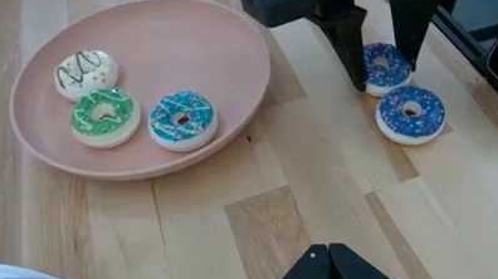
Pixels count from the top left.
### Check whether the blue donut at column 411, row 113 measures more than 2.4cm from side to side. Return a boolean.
true

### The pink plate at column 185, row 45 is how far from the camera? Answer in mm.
roughly 353mm

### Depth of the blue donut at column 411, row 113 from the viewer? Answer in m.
roughly 0.294m

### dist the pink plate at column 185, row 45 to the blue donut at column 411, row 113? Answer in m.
roughly 0.201m

